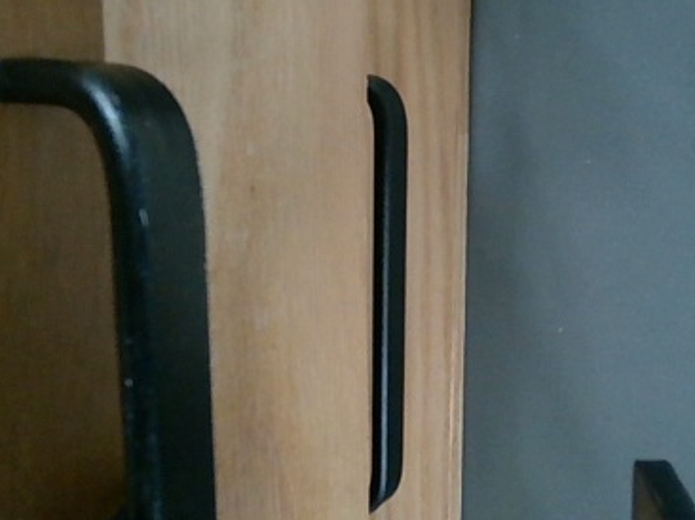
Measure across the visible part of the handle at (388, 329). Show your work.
True size ≈ 15.7 cm
Edge pixels: (387, 80), (390, 496)
Size in the image = √((390 − 387)² + (496 − 80)²) = 416 px
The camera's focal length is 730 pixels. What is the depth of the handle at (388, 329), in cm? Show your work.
Distance = focal length × true size ÷ size in the image = 730 × 15.7 ÷ 416 = 27.6 cm
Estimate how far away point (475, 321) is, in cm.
40.5
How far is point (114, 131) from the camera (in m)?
0.112
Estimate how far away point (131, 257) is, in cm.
11.0
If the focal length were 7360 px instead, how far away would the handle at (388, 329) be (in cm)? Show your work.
Distance = focal length × true size ÷ size in the image = 7360 × 15.7 ÷ 416 = 277.8 cm
